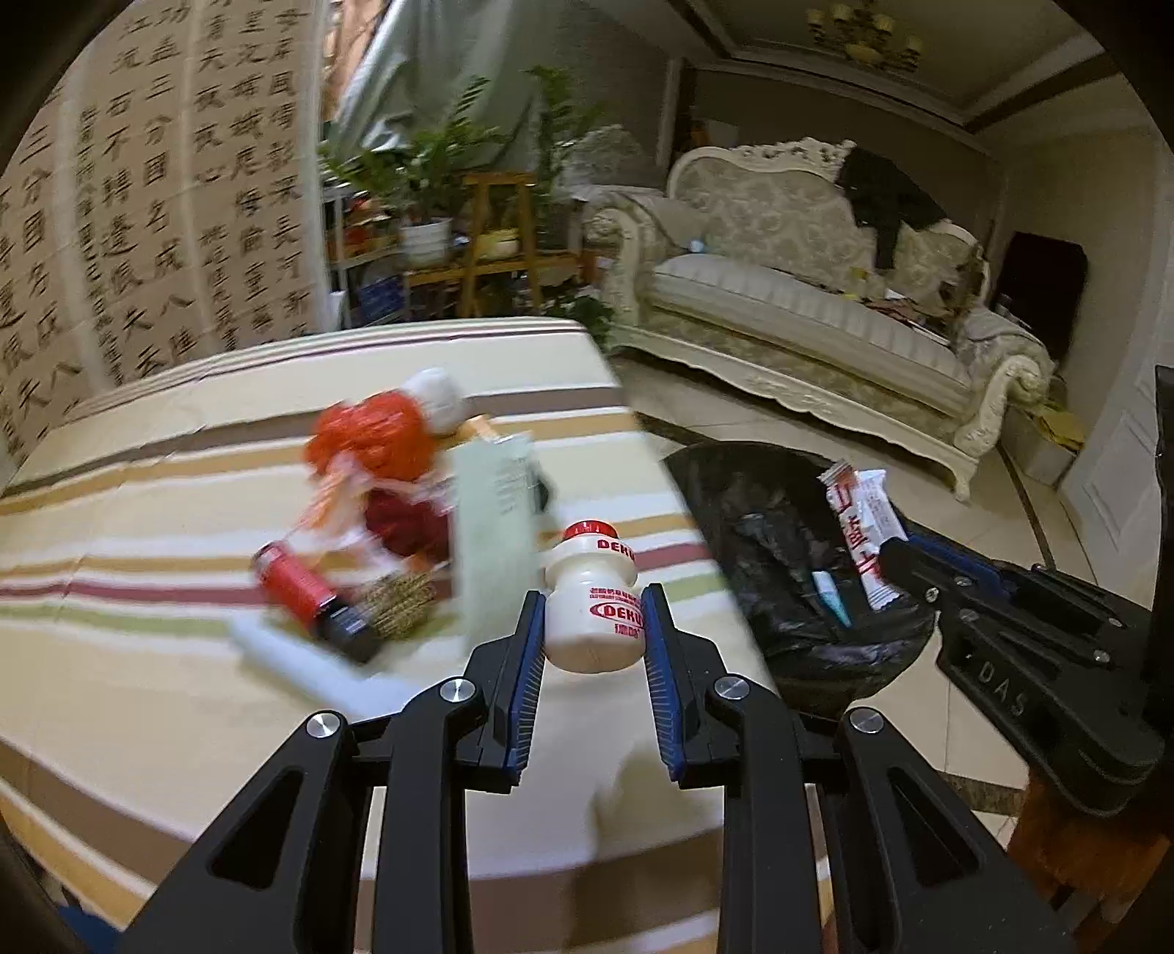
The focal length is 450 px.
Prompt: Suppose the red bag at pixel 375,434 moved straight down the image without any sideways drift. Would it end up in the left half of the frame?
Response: yes

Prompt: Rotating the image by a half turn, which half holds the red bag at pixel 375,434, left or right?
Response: right

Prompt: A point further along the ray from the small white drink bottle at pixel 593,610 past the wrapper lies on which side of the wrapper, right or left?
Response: right

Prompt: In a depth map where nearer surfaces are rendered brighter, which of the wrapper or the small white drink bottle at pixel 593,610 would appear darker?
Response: the wrapper

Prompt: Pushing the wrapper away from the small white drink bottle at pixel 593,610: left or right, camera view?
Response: right

